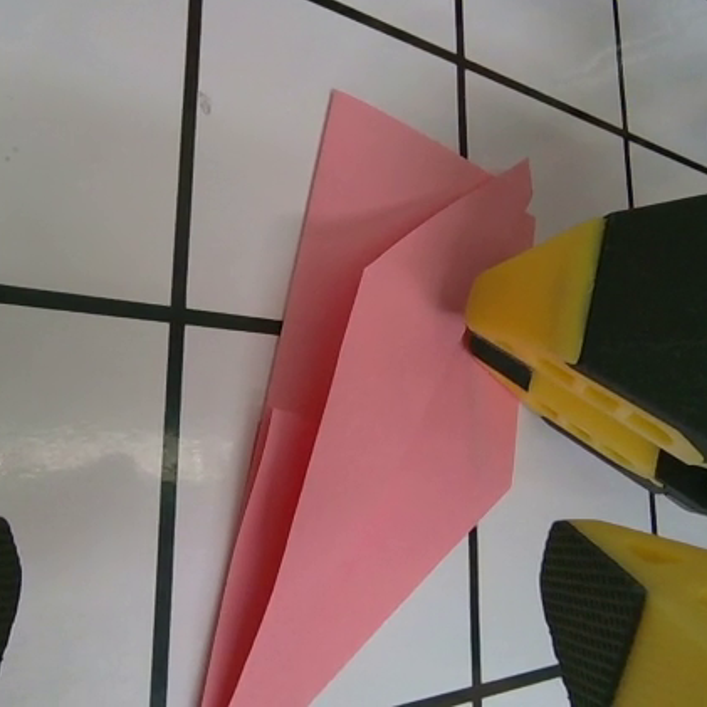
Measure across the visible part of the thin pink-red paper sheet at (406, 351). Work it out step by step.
Real size ≈ 15.8 cm
Edge pixels: (337, 673), (450, 151)
Apparent size = sqrt((450 - 337)^2 + (673 - 151)^2) = 534 px
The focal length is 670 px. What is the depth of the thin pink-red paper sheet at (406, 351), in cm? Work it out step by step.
Distance = focal length * real size / apparent size = 670 * 15.8 / 534 = 19.8 cm
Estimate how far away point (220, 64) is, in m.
0.175
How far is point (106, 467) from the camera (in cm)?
14.5
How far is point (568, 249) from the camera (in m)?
0.154
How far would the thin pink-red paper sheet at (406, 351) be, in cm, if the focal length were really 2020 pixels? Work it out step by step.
Distance = focal length * real size / apparent size = 2020 * 15.8 / 534 = 59.8 cm
